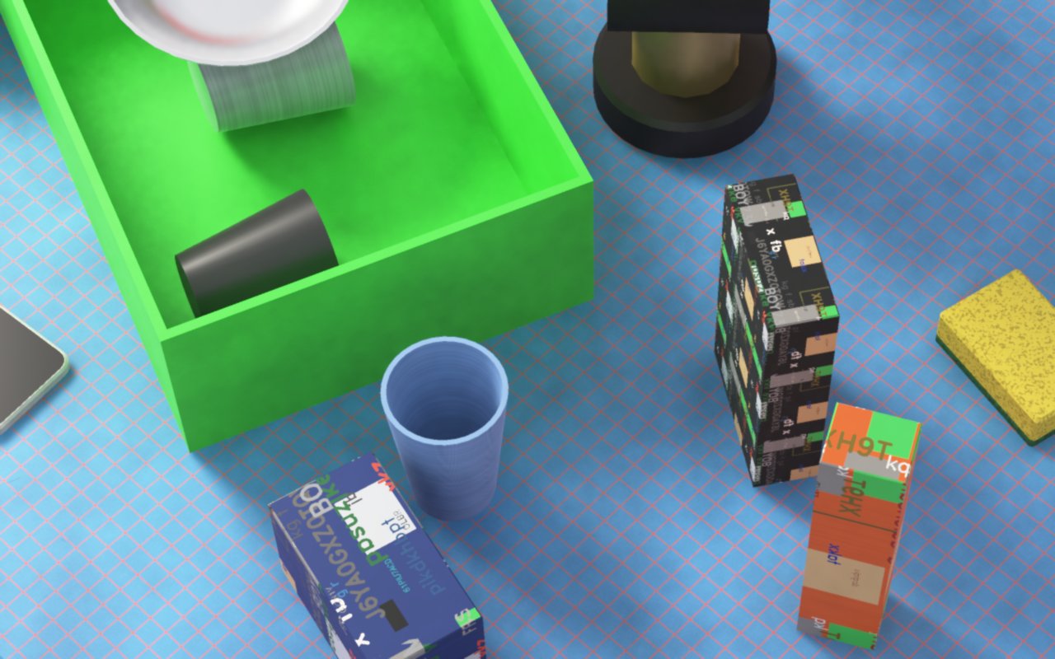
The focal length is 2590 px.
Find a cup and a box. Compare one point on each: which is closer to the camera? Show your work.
Cup: at (256, 255), depth ≈ 150.3 cm
Box: at (774, 329), depth ≈ 135.1 cm
Comparison: 135.1 < 150.3
Answer: box
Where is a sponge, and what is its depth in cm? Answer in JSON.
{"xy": [1007, 351], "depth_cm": 150.2}
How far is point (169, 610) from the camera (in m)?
1.456
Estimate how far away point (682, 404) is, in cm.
152.2
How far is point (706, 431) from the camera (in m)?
1.512
